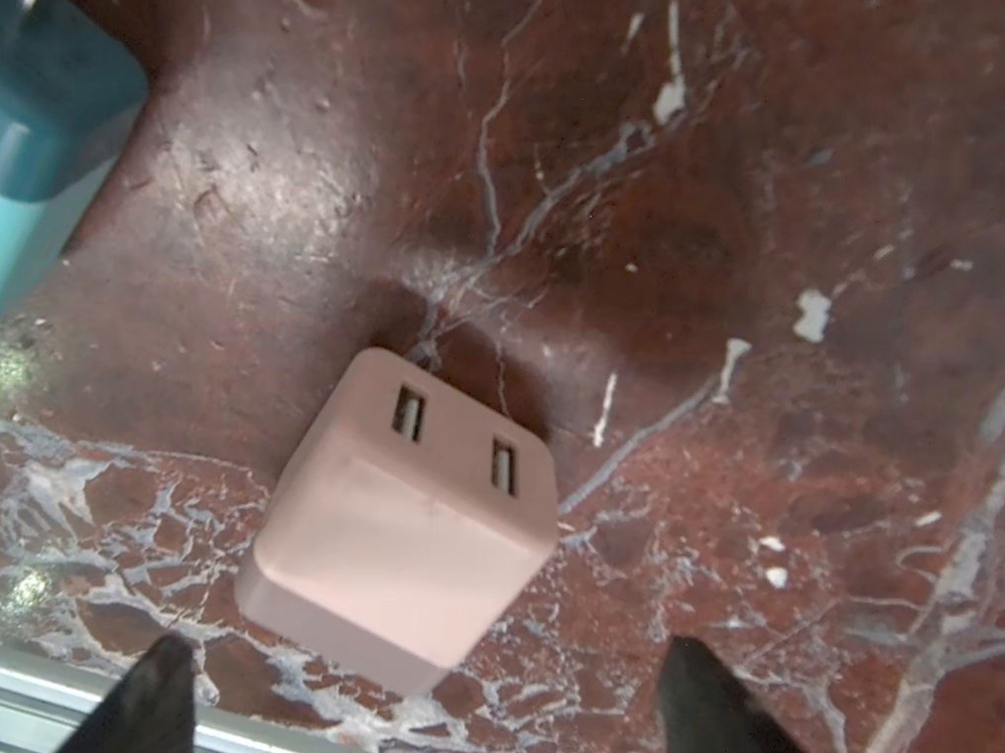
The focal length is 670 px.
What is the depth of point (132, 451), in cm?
14.2
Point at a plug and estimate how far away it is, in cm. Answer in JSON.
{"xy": [407, 538], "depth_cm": 10.4}
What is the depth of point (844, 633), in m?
0.14
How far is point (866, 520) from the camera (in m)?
0.12
